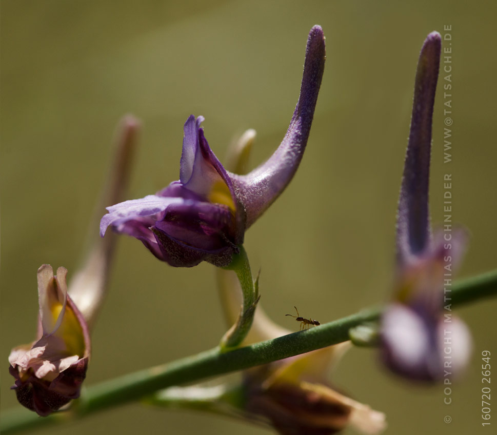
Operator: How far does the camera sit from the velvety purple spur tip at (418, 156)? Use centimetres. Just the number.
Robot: 6.1
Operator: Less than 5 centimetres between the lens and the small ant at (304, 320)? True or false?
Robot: False.
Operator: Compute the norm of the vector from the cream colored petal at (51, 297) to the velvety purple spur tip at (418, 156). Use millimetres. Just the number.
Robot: 30
